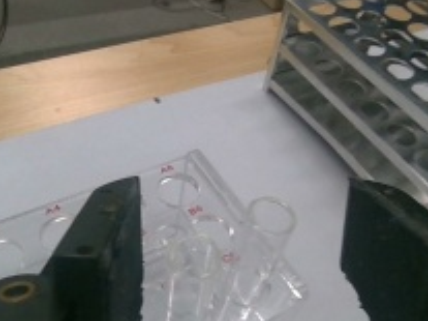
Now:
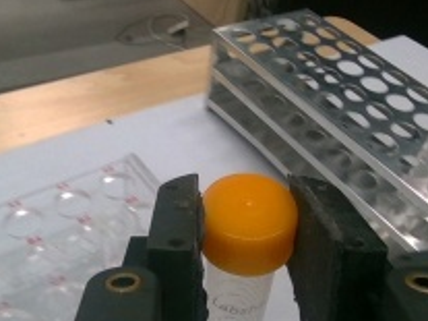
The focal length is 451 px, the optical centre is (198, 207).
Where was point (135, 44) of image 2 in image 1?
[172, 10]
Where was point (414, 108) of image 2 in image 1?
out of view
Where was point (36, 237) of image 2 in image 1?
hidden
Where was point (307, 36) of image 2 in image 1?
[396, 10]
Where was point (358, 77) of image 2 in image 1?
out of view
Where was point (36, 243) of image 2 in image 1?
hidden
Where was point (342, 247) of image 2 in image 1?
on the gripper
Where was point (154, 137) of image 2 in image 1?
[207, 121]
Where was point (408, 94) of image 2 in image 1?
out of view
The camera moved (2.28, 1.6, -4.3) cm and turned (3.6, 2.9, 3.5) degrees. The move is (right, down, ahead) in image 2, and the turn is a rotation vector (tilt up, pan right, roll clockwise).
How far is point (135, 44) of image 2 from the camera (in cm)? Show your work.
In image 1: (172, 10)
Lens distortion: small
Without the rotation = (172, 10) rotated by (-3.6, -2.9, -3.5) degrees = (139, 45)
Disparity in x = 139 − 135 = 4 px, too small to triangulate
Depth by eye ≈ 184.4 cm
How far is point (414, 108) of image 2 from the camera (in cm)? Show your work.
In image 1: out of view, so can't triangulate
Depth by eye ≈ 29.8 cm
